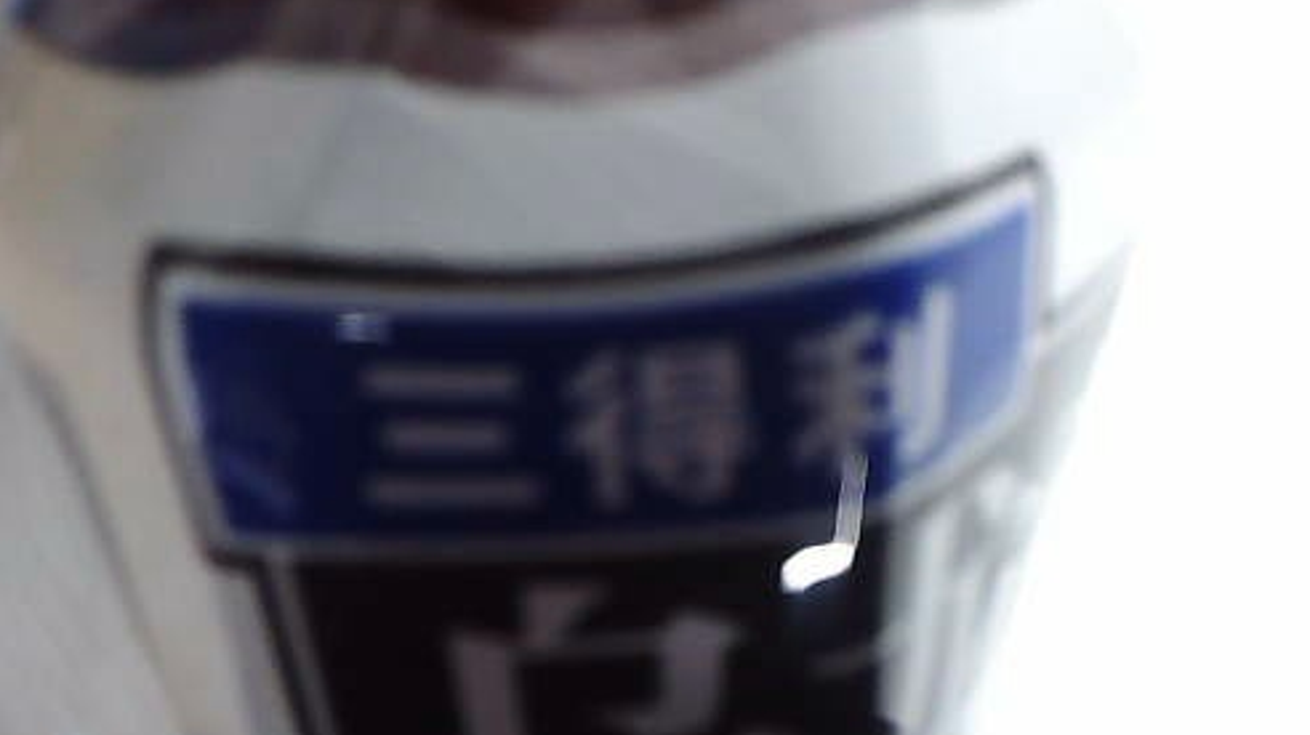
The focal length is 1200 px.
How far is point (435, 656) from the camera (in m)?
0.09
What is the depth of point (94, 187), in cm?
18.1
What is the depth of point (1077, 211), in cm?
33.5
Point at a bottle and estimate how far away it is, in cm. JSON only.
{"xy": [653, 387], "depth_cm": 9.4}
